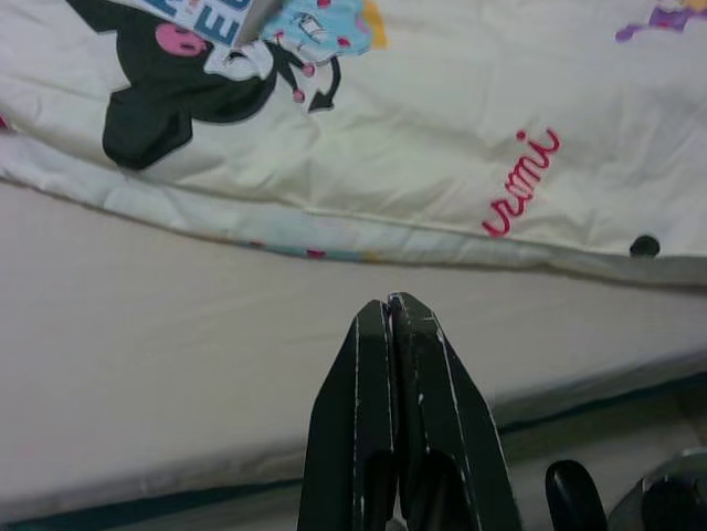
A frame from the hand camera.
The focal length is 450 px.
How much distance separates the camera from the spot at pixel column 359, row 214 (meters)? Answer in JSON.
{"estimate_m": 0.333}
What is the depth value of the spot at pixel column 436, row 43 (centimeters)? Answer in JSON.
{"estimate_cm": 37.7}
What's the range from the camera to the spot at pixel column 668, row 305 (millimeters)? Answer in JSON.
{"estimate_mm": 368}
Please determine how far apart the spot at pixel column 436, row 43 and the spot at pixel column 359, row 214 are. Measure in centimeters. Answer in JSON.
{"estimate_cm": 16.9}
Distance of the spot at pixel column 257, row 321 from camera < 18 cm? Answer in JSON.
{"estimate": false}
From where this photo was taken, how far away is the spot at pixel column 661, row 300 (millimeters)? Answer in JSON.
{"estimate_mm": 368}
